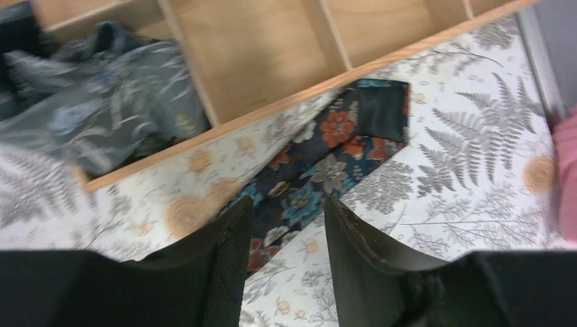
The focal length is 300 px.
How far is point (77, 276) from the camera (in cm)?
3.2
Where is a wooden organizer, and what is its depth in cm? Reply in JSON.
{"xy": [273, 51], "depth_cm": 26.6}
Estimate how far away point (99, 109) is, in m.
0.187
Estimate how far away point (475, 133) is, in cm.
29.8
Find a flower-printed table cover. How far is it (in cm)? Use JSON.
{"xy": [459, 197], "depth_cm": 30.3}
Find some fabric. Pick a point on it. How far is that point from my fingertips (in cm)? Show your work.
Where the fingertips would meet: at (289, 203), depth: about 14.9 cm
Fabric: at (331, 156), depth: about 27.3 cm
Ahead = object depth - fingertip depth = 27.3 - 14.9 = 12.4 cm
Right of the fingertips: about 3.8 cm
Down from the fingertips: about -2.8 cm
Distance = sqrt(ahead^2 + right^2 + down^2) = sqrt(12.4^2 + 3.8^2 + (-2.8)^2) = 13.3 cm
